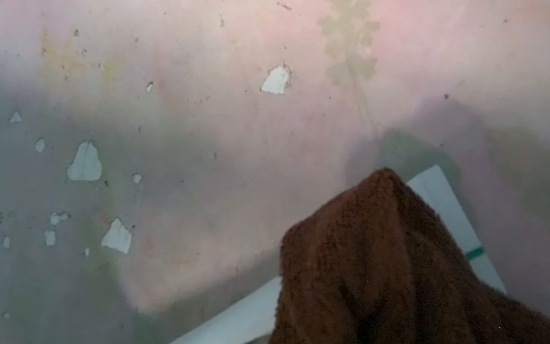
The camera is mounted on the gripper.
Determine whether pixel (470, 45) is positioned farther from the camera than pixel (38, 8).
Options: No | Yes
No
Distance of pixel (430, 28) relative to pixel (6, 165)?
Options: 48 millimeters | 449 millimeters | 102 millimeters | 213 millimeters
213 millimeters
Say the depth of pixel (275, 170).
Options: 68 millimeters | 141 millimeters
141 millimeters
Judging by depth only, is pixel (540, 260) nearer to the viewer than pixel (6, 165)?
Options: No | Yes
Yes
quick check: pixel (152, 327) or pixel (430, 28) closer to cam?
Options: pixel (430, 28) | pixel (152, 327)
pixel (430, 28)
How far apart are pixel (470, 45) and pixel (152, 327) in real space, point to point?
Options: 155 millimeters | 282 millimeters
155 millimeters
